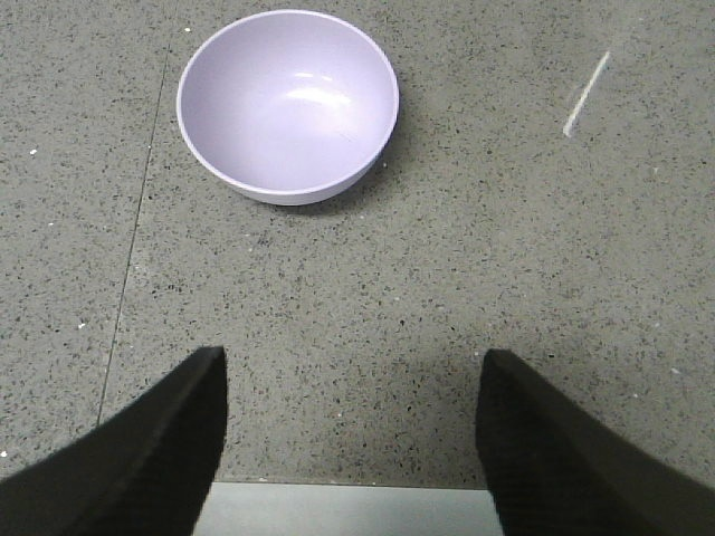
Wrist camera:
The bowl at (288, 95) lies roughly 301 mm from the fingertips.
